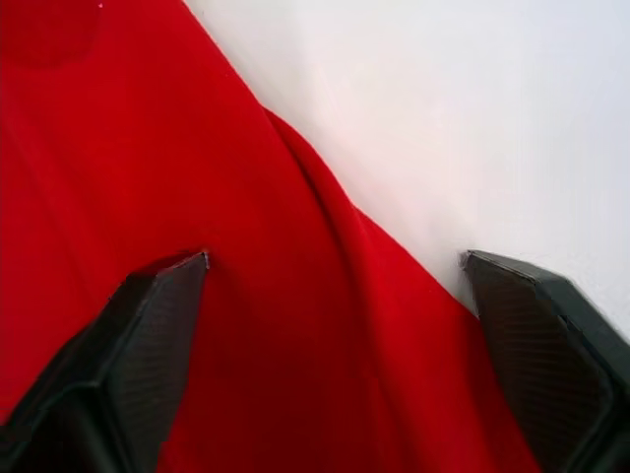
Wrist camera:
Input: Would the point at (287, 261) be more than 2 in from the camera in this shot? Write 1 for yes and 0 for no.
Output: 1
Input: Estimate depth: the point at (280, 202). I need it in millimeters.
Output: 97 mm
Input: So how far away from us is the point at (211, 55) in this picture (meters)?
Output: 0.105 m
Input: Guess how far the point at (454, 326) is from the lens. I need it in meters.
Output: 0.093 m
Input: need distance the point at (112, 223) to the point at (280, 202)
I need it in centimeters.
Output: 4.4 cm
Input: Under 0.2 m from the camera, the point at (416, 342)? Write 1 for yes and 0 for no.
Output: 1
